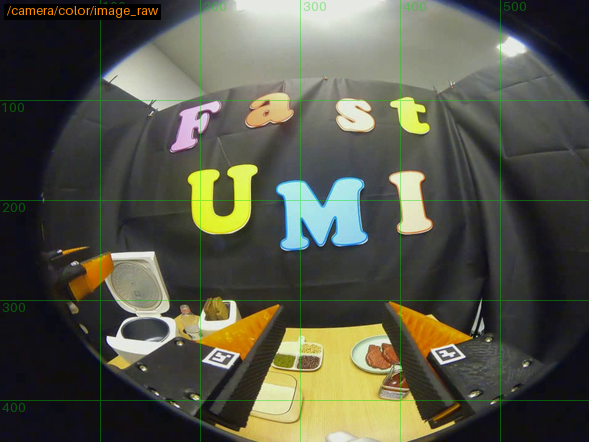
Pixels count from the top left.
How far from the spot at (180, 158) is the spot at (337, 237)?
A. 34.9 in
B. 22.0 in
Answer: A. 34.9 in
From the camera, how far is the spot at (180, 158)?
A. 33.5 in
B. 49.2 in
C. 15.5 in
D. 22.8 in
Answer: A. 33.5 in
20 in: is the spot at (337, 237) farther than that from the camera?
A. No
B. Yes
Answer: B. Yes
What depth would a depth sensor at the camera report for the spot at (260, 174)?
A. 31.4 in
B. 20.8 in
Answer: A. 31.4 in
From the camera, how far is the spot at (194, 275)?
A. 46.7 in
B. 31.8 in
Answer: B. 31.8 in
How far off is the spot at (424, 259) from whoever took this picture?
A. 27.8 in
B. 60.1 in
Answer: A. 27.8 in
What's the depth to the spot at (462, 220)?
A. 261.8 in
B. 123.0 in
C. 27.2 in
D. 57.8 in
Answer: C. 27.2 in
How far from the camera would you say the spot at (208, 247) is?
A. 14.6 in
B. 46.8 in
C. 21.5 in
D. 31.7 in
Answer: D. 31.7 in
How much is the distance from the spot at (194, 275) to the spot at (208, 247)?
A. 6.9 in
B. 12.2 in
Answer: A. 6.9 in
